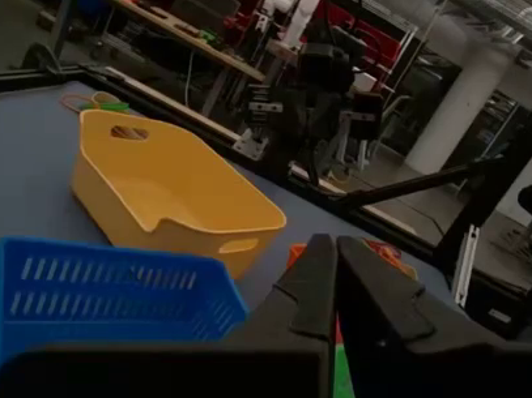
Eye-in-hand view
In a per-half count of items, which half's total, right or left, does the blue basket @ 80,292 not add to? Right
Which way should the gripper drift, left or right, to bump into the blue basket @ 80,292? Left
